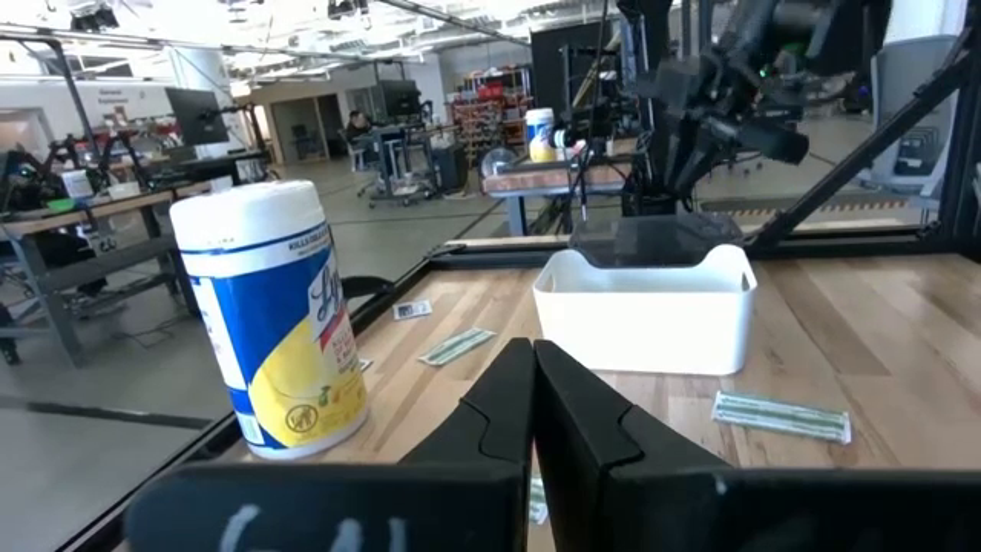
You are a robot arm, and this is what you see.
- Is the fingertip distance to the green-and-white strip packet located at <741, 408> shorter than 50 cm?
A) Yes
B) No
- A)
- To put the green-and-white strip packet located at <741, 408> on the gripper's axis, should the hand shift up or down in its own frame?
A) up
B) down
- B)
